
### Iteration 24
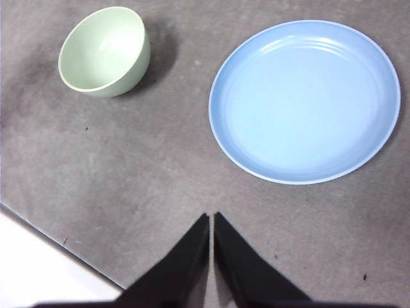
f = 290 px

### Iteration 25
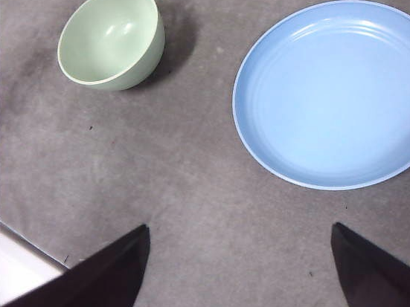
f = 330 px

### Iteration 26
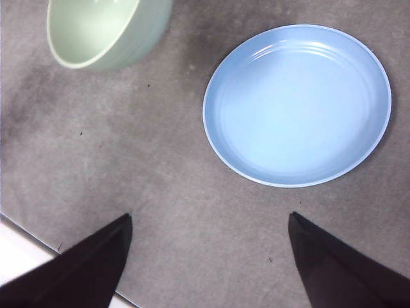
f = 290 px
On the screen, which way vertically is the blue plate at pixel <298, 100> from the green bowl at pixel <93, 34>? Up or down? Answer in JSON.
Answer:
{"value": "down"}
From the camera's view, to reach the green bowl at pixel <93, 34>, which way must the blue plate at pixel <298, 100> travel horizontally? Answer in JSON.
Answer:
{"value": "left"}
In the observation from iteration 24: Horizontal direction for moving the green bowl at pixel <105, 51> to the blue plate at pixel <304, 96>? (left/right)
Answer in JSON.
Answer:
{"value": "right"}
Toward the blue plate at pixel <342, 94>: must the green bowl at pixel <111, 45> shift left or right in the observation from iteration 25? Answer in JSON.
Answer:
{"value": "right"}
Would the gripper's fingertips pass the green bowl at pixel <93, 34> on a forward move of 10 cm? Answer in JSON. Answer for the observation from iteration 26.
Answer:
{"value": false}
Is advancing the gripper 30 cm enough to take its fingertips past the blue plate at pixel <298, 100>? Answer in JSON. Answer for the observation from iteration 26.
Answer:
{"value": true}
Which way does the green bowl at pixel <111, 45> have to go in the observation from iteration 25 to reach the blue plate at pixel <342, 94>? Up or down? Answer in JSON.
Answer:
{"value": "down"}
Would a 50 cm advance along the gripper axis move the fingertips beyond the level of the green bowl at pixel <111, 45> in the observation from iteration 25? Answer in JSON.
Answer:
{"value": true}
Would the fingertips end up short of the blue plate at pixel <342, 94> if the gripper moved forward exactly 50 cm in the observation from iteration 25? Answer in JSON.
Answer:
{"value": false}
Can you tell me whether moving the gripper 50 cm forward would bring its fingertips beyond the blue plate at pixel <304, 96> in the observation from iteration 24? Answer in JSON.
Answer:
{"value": true}
